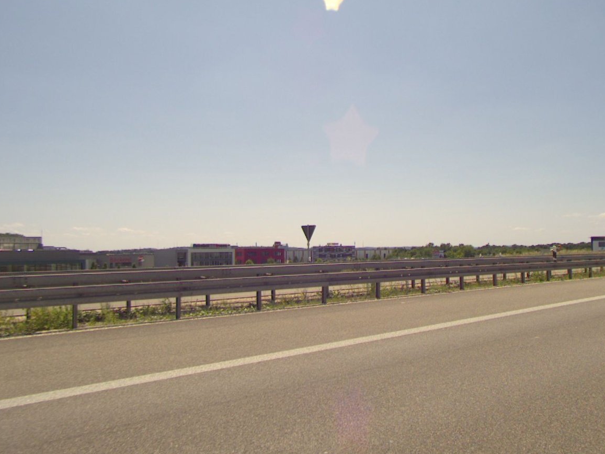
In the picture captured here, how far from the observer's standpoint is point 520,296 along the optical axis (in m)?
13.5

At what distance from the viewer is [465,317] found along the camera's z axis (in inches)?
385

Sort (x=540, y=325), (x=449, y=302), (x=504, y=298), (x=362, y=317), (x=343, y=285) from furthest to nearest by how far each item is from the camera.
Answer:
(x=343, y=285) → (x=504, y=298) → (x=449, y=302) → (x=362, y=317) → (x=540, y=325)

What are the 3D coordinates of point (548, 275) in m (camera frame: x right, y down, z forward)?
(10.34, 1.98, 21.57)

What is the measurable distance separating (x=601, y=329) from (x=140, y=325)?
783cm

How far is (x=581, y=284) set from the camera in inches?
669

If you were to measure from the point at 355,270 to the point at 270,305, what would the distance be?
425 centimetres

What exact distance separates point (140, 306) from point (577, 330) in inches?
362

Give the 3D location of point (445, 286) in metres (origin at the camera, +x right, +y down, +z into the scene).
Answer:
(4.72, 1.88, 16.95)

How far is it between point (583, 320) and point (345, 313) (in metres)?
4.43

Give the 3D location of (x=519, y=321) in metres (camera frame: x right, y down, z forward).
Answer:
(3.95, 1.66, 9.35)

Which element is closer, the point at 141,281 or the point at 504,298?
the point at 141,281

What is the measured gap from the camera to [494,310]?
10.8m

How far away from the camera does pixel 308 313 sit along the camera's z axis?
1051cm

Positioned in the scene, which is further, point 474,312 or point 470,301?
point 470,301

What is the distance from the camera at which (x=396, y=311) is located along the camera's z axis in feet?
35.0

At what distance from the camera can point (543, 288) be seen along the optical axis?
1566 cm

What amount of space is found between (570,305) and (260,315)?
7161mm

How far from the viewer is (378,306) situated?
1157 centimetres

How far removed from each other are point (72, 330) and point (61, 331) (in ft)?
0.55

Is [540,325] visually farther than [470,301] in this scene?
No

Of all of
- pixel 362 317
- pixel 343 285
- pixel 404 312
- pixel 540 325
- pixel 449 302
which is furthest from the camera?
pixel 343 285

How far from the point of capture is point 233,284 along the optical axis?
1123 cm
